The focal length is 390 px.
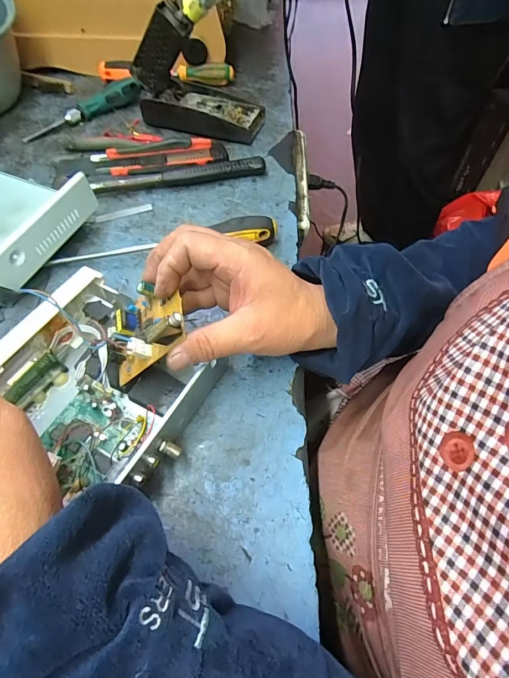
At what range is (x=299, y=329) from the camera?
0.29 m

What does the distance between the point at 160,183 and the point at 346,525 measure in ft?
1.36

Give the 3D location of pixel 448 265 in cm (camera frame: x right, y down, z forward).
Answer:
(16.6, -6.3, 33.4)

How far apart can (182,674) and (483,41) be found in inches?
59.90

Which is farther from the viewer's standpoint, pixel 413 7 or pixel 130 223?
pixel 413 7

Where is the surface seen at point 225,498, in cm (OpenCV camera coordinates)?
(-2.1, 11.6, 28.3)

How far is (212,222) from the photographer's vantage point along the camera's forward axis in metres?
0.45

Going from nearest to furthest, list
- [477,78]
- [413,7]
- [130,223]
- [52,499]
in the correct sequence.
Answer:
1. [52,499]
2. [130,223]
3. [413,7]
4. [477,78]

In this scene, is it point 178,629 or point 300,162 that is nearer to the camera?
point 178,629

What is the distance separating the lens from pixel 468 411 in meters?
0.17

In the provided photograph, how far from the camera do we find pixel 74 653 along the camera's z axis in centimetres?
13.2

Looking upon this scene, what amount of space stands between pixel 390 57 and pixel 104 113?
3.332 feet

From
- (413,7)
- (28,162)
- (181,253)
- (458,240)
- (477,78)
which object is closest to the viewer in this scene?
(181,253)

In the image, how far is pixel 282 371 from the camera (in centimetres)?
33.8

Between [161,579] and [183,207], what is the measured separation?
1.303ft

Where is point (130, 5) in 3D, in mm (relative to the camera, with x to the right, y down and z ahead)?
(-189, -510, 595)

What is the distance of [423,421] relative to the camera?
0.634 feet

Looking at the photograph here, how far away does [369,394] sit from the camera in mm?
385

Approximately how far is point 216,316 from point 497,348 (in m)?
0.25

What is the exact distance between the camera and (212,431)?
0.31 metres

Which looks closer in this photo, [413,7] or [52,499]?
[52,499]

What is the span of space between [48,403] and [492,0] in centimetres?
118.5

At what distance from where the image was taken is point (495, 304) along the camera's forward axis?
22.3 cm
